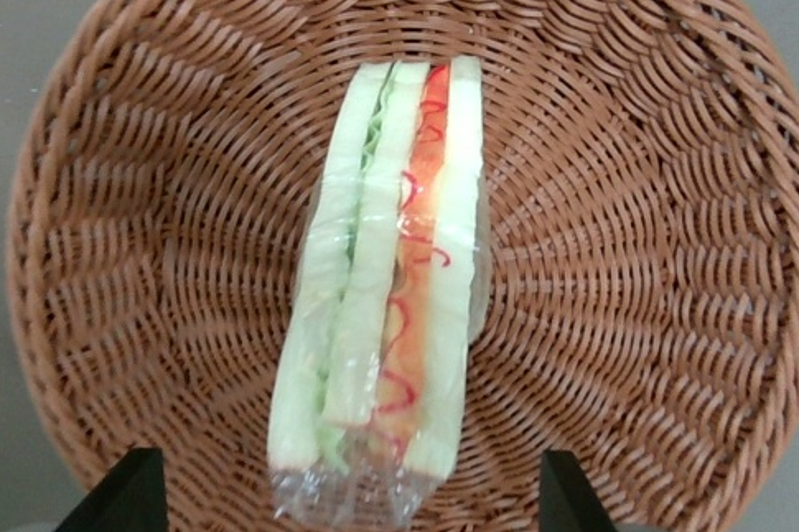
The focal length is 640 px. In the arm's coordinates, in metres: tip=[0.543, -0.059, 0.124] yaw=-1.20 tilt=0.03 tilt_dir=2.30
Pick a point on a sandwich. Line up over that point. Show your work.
Sandwich: pixel (384, 280)
Where the gripper would land: (357, 460)
Gap right in the picture ≈ 0.007 m
Gap up in the picture ≈ 0.042 m
Picture right, in the arm's axes = (cos(yaw), sin(yaw)) = (cos(-1.20), sin(-1.20)) = (0.362, -0.932)
Picture up, in the arm's axes = (-sin(yaw), cos(yaw)) = (0.932, 0.362)
Move = gap right × picture right + gap up × picture up = 0.007 × (0.362, -0.932) + 0.042 × (0.932, 0.362) = (0.042, 0.009) m
New position = tip + move = (0.543, -0.059) + (0.042, 0.009) = (0.585, -0.050) m
Length of the move = √(0.042² + 0.009²) = 0.043 m
Lined up before moving (within 0.02 m)? 0.043 ≥ 0.02, so no
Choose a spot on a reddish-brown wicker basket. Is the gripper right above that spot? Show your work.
Reddish-brown wicker basket: pixel (728, 117)
Where the gripper would land: (357, 460)
Gap right in the picture ≈ 0.123 m
Gap up in the picture ≈ 0.086 m
Picture right, in the arm's axes = (cos(yaw), sin(yaw)) = (cos(-1.20), sin(-1.20)) = (0.362, -0.932)
Picture up, in the arm's axes = (-sin(yaw), cos(yaw)) = (0.932, 0.362)
Move = gap right × picture right + gap up × picture up = 0.123 × (0.362, -0.932) + 0.086 × (0.932, 0.362) = (0.125, -0.084) m
New position = tip + move = (0.543, -0.059) + (0.125, -0.084) = (0.668, -0.143) m
Length of the move = √(0.125² + (-0.084)²) = 0.151 m
Lined up (within 0.02 m)? 0.151 ≥ 0.02, so no
